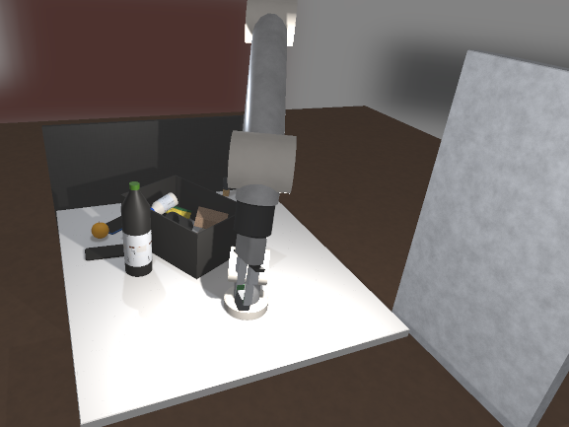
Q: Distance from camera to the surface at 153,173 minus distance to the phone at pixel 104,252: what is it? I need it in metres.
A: The camera's distance to the surface at 153,173 is greater than its distance to the phone at pixel 104,252 by 0.58 m.
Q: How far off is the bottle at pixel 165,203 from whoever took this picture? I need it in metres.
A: The distance between the camera and the bottle at pixel 165,203 comes out to 1.54 m.
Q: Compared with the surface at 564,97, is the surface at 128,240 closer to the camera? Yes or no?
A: Yes
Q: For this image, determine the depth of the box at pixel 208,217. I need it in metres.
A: The camera is separated from the box at pixel 208,217 by 1.52 m.
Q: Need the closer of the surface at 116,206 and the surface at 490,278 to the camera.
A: Measured from the camera, the closer of the surface at 116,206 and the surface at 490,278 is the surface at 116,206.
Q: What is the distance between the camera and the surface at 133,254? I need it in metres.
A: Looking through the camera, the surface at 133,254 is about 1.36 m away.
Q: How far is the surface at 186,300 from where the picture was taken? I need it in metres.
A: Measured from the camera, the surface at 186,300 is 1.33 m away.
